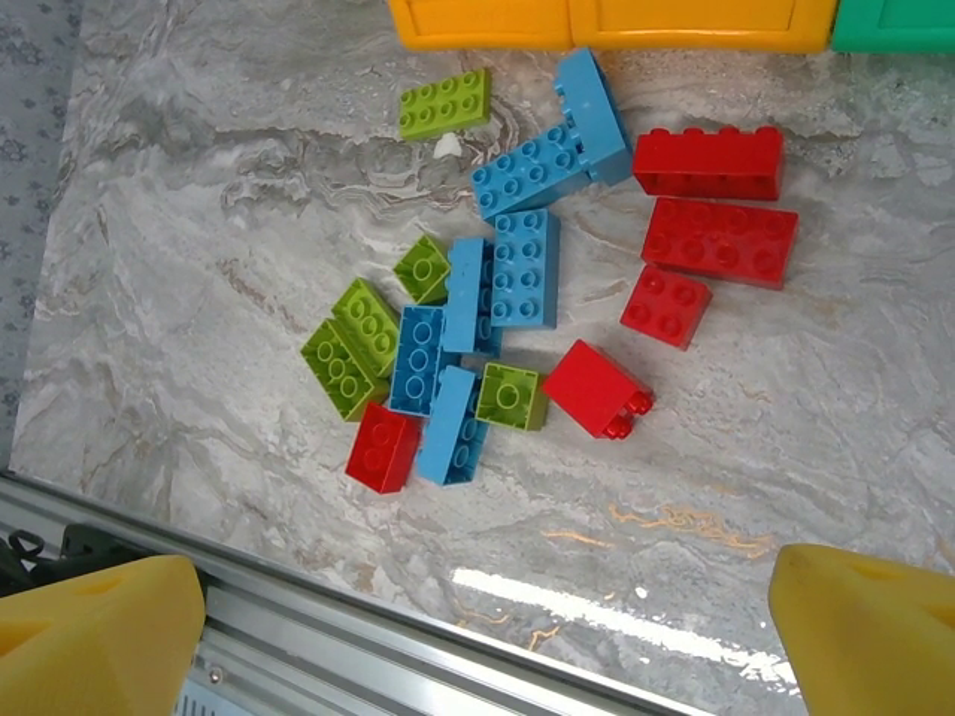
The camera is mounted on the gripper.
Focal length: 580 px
**Question:** teleop here, will the small blue brick at (528, 234) fit between the pads at 20 mm open? Return a boolean.
**Answer:** false

**Question:** Would the lime brick at (455, 103) go between two walls 20 mm apart? Return a boolean.
**Answer:** false

**Question:** Could you tell me how long the small blue brick at (528, 234) is in the real world (millimetres)?
**Answer:** 63

**Question:** Please give distance of the small blue brick at (528, 234) from the lime brick at (455, 103). Report lengths in millimetres.
**Answer:** 112

